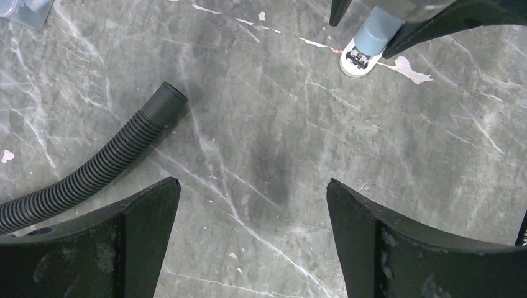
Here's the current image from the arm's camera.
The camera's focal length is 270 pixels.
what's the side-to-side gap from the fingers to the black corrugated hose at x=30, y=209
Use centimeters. left by 18cm
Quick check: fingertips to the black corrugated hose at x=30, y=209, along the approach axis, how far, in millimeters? 15mm
